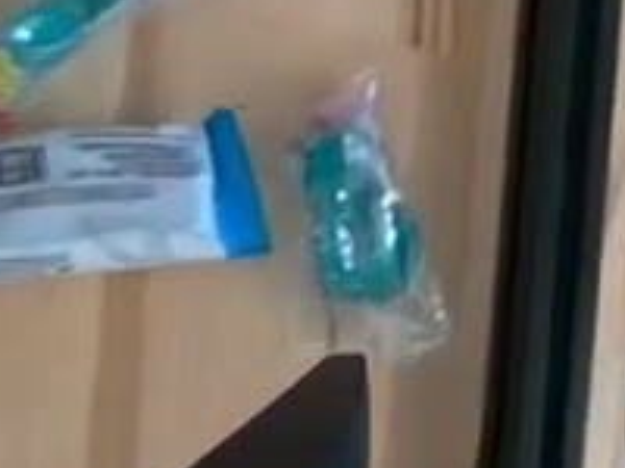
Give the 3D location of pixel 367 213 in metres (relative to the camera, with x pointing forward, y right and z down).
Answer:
(0.239, 0.013, -0.005)

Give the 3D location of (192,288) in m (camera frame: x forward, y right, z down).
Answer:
(0.242, -0.027, 0.013)

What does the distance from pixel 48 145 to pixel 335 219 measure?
66 mm

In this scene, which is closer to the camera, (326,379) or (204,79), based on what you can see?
(326,379)

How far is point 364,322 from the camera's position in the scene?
249 millimetres

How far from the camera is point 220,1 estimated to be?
0.243 metres

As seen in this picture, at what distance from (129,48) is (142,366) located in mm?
73

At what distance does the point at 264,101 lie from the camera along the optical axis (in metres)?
0.246

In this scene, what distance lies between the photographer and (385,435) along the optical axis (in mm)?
253

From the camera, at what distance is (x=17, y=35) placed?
219 millimetres

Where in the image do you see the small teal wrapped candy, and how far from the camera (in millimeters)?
(360,235), 240 millimeters

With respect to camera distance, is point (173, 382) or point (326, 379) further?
point (173, 382)

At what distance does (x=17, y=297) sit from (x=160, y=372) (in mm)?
36

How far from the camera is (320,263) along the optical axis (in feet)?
0.803

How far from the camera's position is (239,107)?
24.4 cm

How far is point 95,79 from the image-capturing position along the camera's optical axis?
9.33 inches

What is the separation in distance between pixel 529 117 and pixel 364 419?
6.95 inches
